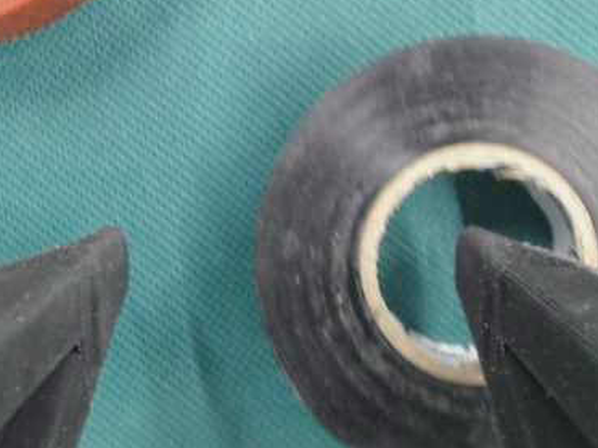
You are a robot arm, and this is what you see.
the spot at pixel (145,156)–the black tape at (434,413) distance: 66 millimetres
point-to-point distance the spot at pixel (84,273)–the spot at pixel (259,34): 61 millimetres
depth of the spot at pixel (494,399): 147 millimetres
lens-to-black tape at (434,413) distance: 160 millimetres
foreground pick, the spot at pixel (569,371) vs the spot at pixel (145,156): The spot at pixel (569,371)
